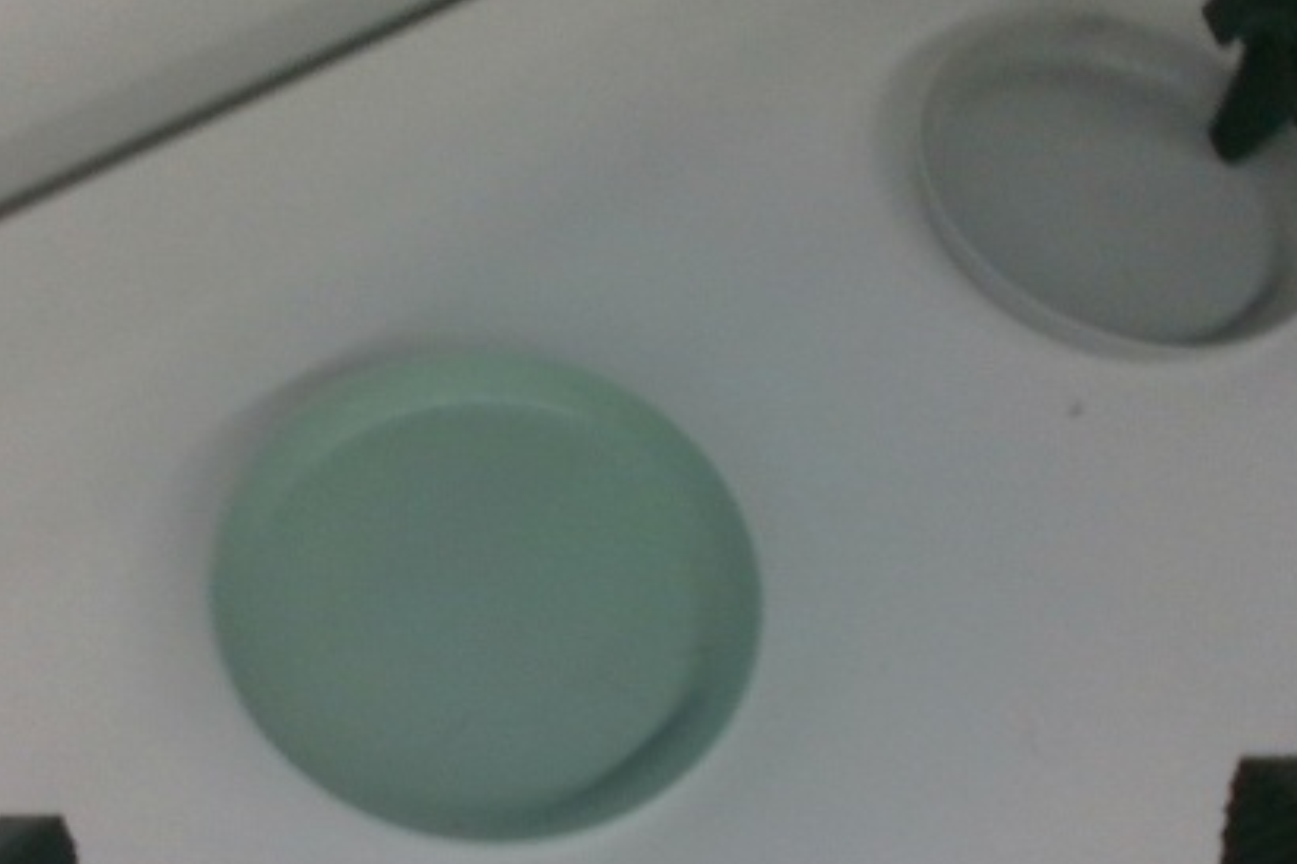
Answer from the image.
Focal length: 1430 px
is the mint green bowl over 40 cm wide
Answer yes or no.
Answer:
no
